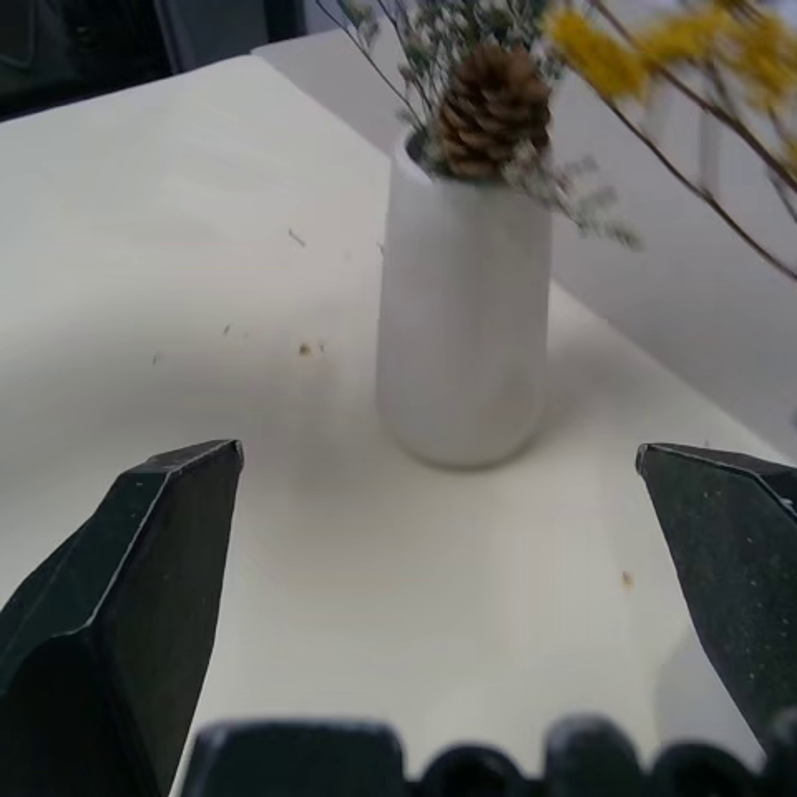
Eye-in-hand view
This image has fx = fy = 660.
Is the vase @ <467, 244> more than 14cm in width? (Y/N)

N.

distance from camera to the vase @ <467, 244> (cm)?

23.3

